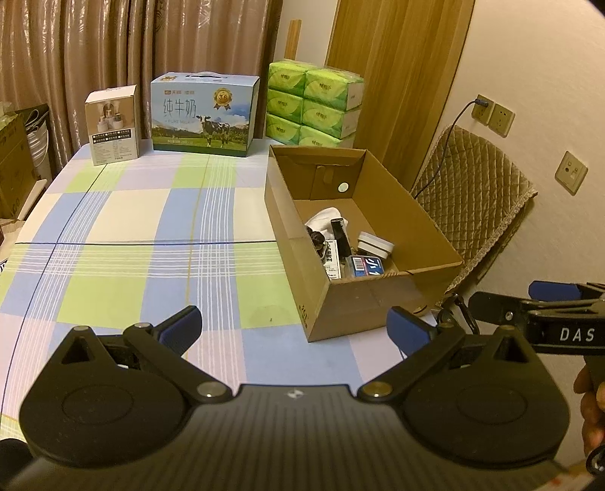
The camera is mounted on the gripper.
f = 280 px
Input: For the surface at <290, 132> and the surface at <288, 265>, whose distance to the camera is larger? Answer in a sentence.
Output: My answer is the surface at <290, 132>.
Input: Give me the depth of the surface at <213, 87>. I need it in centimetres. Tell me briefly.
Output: Around 59.0 cm.
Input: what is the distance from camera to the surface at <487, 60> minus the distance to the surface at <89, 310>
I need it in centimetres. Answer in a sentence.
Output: That's about 29.6 cm.
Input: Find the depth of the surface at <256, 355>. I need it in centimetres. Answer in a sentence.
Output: The camera is 34.2 cm from the surface at <256, 355>.
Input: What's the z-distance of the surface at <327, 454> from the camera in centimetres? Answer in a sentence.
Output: I'd say 4.1 cm.
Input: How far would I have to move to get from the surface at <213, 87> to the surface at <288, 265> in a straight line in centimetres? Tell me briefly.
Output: Close to 47.2 cm.
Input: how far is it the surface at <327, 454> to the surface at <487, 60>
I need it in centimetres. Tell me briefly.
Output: Somewhere around 107.3 cm.
